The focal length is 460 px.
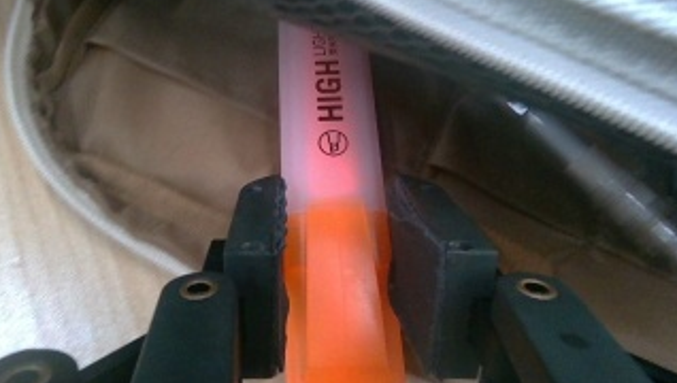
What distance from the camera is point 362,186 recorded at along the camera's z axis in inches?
3.69

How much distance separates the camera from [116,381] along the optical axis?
0.061 m

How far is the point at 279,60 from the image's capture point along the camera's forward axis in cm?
11.2

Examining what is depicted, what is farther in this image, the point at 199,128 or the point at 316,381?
the point at 199,128

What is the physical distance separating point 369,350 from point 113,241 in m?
0.080

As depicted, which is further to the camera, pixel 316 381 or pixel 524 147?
pixel 524 147

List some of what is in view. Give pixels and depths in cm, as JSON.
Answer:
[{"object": "pen", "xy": [592, 188], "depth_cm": 12.9}, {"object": "orange highlighter", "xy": [335, 220], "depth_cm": 9.0}]

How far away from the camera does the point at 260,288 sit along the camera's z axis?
0.234ft

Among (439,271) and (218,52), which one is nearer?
(439,271)

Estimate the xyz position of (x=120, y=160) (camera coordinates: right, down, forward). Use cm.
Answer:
(-6.2, -0.9, 12.6)

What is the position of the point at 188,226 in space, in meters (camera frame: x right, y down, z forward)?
(-0.040, 0.009, 0.120)

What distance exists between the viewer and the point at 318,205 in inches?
3.58

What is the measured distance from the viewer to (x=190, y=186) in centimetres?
12.5

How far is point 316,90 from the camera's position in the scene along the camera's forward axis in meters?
0.106

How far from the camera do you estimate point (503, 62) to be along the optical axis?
0.231 ft

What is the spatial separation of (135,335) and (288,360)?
5.4 centimetres

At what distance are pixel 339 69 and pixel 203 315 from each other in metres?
0.068

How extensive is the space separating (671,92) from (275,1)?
0.065m
